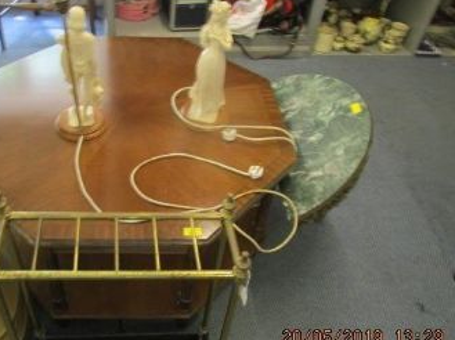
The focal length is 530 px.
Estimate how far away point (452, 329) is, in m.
1.659
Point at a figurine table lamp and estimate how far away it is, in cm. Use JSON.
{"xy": [80, 80], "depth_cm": 137.8}
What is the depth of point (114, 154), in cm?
142.8
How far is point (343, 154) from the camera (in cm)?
146.3
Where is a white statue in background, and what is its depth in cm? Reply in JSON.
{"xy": [210, 65], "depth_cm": 139.8}
